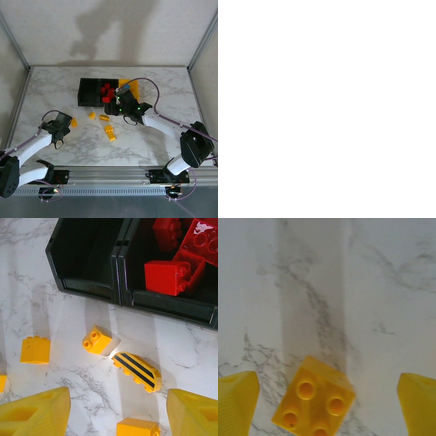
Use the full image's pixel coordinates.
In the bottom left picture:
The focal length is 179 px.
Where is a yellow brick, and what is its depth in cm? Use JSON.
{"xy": [138, 428], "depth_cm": 18.9}
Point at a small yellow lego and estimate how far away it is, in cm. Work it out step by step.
Pixel: (96, 339)
Opposite edges: (87, 334), (104, 348)
Apparent span = sqrt((104 - 87)^2 + (348 - 334)^2) = 22 px
True span: about 3.2 cm
Depth = focal length * true span / apparent span = 179 * 3.2 / 22 = 26.0 cm
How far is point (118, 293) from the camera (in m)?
0.221
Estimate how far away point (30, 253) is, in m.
0.401
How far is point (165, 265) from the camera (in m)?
0.181
